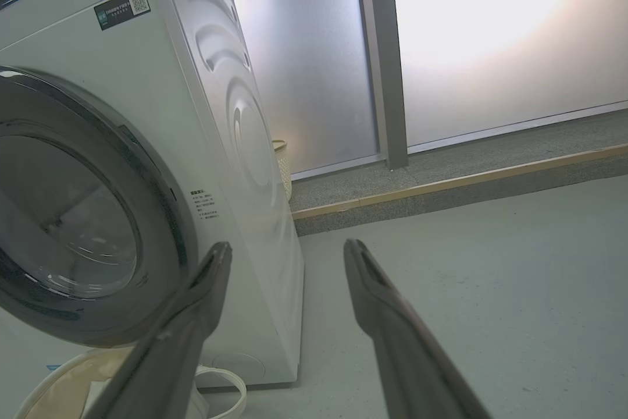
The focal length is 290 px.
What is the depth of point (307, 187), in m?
1.353
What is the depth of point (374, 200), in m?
1.143
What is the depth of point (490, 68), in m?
1.167
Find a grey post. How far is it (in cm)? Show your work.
Location: (384, 81)
Edges: (372, 85), (402, 82)
Size in pixels = sqrt((402 - 372)**2 + (85 - 82)**2) = 30 px
True size ~ 11.6 cm
Depth = focal length * true size / size in pixels = 290 * 11.6 / 30 = 112.1 cm
